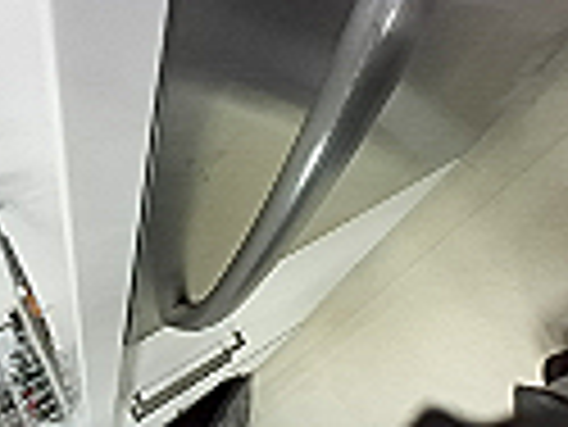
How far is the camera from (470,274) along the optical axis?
39.80 inches

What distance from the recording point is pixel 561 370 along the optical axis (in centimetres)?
75.0

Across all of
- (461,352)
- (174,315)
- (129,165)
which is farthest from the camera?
(461,352)

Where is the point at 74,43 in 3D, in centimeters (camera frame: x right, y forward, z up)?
(-5.9, 12.1, 4.8)

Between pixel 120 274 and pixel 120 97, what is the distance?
0.14 m

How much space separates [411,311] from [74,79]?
4.038ft

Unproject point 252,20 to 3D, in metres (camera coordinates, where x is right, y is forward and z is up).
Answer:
(-0.012, 0.163, 0.076)

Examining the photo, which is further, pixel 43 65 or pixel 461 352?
pixel 461 352

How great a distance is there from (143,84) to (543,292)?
987 mm

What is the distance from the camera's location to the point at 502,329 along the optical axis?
99.2 cm

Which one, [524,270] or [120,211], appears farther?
[524,270]

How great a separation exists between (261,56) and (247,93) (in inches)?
0.79

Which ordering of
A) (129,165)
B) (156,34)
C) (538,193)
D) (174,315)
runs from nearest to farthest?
(156,34)
(129,165)
(174,315)
(538,193)

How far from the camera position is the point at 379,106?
0.488 ft

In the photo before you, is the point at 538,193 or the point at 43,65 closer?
the point at 43,65

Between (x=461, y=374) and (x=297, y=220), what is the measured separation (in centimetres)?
117.5

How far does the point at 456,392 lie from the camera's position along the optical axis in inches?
46.85

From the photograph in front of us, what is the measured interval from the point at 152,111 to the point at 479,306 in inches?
41.56

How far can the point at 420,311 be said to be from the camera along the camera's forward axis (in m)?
1.20

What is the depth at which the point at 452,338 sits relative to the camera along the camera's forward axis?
1.13m

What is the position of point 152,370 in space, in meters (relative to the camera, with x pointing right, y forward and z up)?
(-0.196, 0.632, -0.236)

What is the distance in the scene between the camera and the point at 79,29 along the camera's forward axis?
0.389 feet

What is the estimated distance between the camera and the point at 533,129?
0.78m
